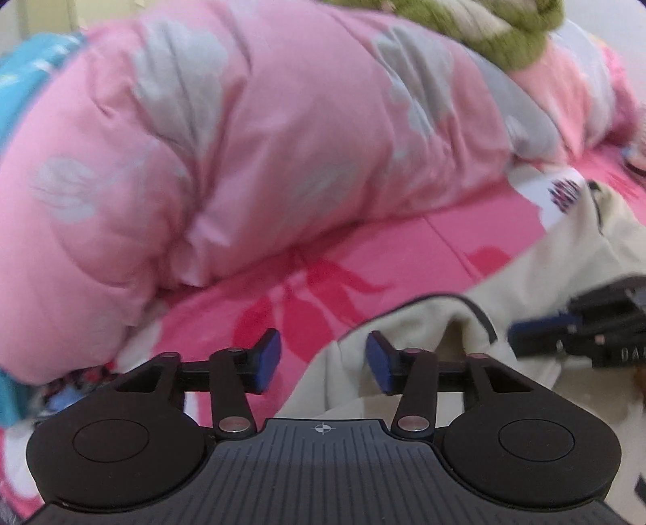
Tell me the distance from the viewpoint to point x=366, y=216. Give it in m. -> approx. 0.251 m
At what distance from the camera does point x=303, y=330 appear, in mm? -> approx. 193 mm
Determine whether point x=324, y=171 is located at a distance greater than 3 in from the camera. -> yes
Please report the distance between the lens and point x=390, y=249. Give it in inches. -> approx. 9.3 in
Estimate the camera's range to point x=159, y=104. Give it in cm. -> approx. 14.3 cm
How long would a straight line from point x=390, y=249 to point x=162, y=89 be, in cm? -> approx. 20.2 cm
